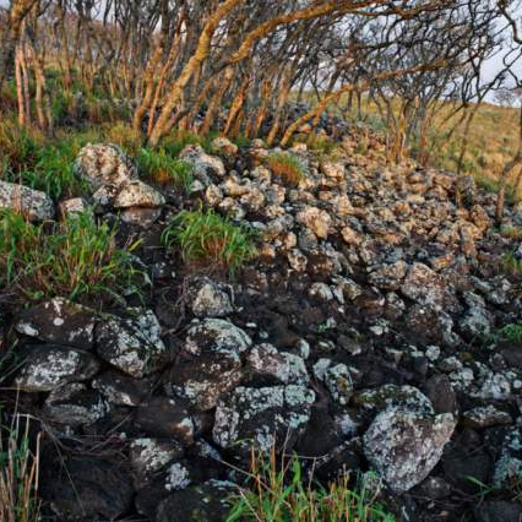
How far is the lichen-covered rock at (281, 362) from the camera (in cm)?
231.2
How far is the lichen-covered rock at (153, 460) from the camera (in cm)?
177.7
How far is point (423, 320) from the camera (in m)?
3.213
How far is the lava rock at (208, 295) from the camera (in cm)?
264.6
